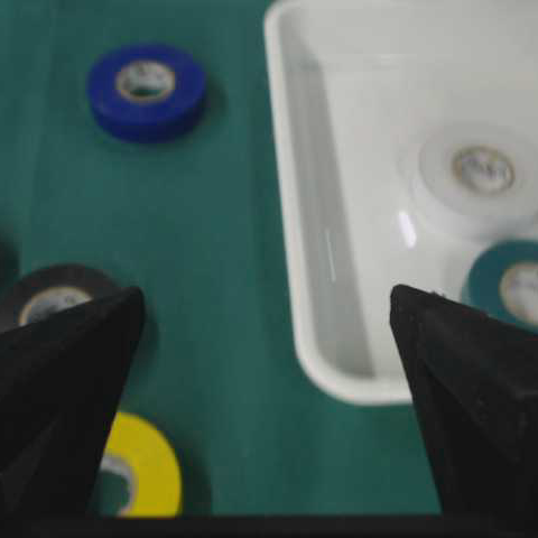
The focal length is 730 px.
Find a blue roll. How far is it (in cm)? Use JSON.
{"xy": [146, 89], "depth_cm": 47.5}
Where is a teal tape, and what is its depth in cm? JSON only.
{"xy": [525, 283], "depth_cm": 38.3}
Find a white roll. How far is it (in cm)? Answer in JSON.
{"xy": [480, 184], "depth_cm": 42.1}
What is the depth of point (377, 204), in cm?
42.9
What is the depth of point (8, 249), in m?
0.402
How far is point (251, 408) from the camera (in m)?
0.353
